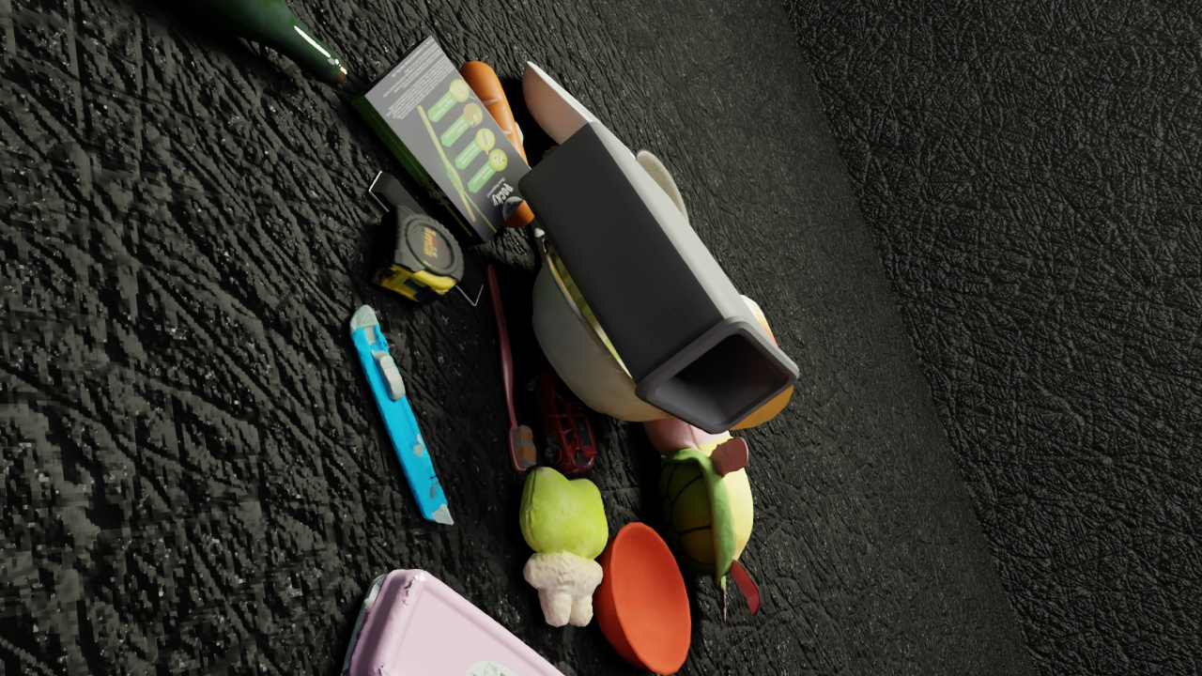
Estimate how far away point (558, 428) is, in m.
0.700
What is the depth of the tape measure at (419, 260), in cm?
62.8
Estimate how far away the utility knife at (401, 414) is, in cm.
56.8
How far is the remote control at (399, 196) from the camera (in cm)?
67.2
